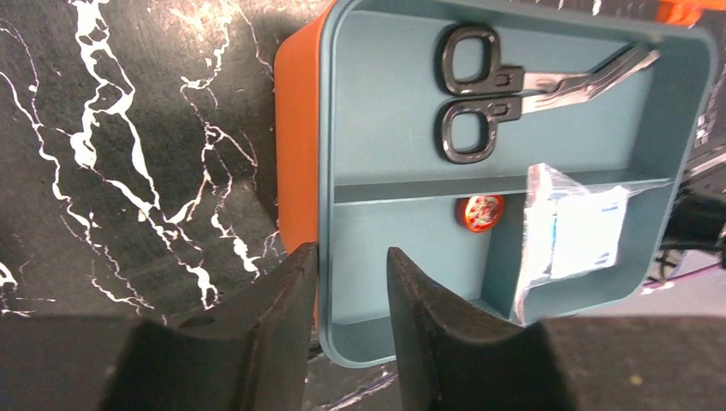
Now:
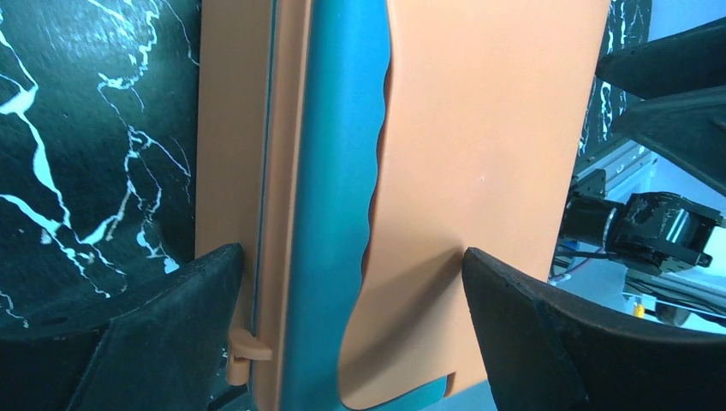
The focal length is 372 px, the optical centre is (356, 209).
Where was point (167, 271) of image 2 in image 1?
[236, 250]
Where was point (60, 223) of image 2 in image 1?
[152, 205]
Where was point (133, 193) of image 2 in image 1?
[208, 180]
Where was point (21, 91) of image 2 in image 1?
[123, 95]
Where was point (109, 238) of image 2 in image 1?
[189, 219]
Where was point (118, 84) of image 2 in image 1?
[196, 85]
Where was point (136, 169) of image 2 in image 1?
[211, 159]
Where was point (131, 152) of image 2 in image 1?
[207, 145]
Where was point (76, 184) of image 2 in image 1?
[164, 172]
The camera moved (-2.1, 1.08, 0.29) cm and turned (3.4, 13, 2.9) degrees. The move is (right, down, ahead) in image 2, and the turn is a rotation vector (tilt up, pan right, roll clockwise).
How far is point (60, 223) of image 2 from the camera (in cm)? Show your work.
Match in image 1: (152, 205)
Lens distortion: small
Corrected for the turn = (152, 205) rotated by (-3.4, -13, -2.9) degrees = (24, 243)
Parallax in x = 24 − 60 = -36 px
Pixels from centre = 24 − 356 = -332 px
Depth = (focal length × move right − pixels from centre × move ahead) ÷ parallax = (372 × (-2.1) − (-332) × 0.29) ÷ (-36) = (-781.2 − (-96.28)) ÷ (-36) = -684.92 ÷ (-36) = 19.0 cm
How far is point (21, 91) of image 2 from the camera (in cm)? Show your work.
Match in image 1: (123, 95)
Lens distortion: small
Corrected for the turn = (123, 95) rotated by (-3.4, -13, -2.9) degrees = (-17, 115)
Parallax in x = -17 − 21 = -38 px
Pixels from centre = -17 − 356 = -373 px
Depth = (focal length × move right − pixels from centre × move ahead) ÷ parallax = (372 × (-2.1) − (-373) × 0.29) ÷ (-38) = (-781.2 − (-108.17)) ÷ (-38) = -673.03 ÷ (-38) = 17.7 cm
